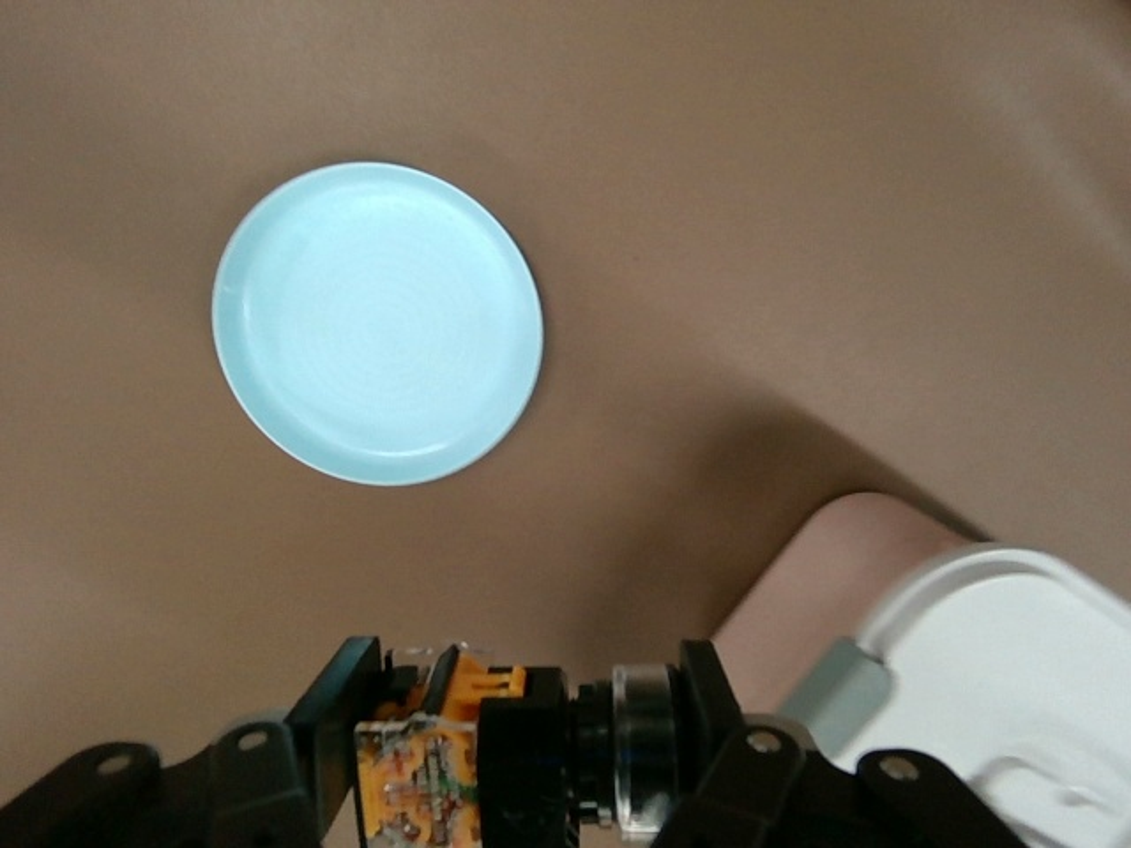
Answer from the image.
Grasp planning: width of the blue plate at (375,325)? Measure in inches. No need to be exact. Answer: 7 in
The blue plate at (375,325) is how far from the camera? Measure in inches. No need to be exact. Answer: 16 in
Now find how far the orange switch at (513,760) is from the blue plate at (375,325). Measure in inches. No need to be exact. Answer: 13 in
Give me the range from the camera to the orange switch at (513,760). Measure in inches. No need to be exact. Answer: 5 in
